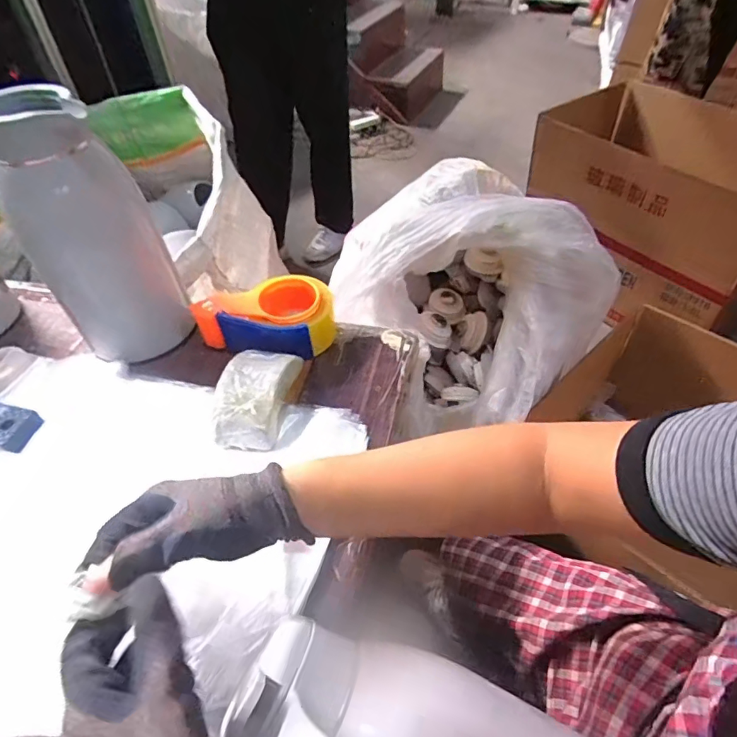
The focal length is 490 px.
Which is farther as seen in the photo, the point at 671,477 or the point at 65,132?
the point at 65,132

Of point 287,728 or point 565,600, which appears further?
point 565,600

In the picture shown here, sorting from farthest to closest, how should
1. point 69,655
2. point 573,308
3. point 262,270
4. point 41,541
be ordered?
point 262,270 → point 573,308 → point 41,541 → point 69,655

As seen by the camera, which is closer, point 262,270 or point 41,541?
point 41,541

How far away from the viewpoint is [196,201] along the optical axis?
1175 mm

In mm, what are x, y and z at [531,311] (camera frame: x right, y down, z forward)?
(256, -88, 748)

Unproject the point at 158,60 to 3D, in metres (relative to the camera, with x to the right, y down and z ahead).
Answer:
(-0.763, -1.124, 1.904)

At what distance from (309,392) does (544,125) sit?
1308 mm

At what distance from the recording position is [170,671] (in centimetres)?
26.2

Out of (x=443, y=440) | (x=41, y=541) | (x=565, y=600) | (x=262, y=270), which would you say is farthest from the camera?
(x=262, y=270)

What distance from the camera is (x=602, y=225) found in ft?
4.532

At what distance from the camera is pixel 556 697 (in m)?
0.496

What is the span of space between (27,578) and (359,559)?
30.0 centimetres

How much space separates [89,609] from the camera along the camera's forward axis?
0.993 feet

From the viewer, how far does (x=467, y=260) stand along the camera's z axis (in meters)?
0.905

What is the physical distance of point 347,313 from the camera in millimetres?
669

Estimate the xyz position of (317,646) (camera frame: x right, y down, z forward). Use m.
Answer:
(-0.032, 0.182, 0.312)

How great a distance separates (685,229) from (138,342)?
1.368 m

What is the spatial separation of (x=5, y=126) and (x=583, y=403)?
947 millimetres

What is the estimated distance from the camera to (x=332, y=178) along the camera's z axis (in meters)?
1.839

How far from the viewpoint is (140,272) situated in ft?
1.950

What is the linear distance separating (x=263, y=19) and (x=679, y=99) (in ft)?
4.572

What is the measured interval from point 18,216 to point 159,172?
78.1 cm
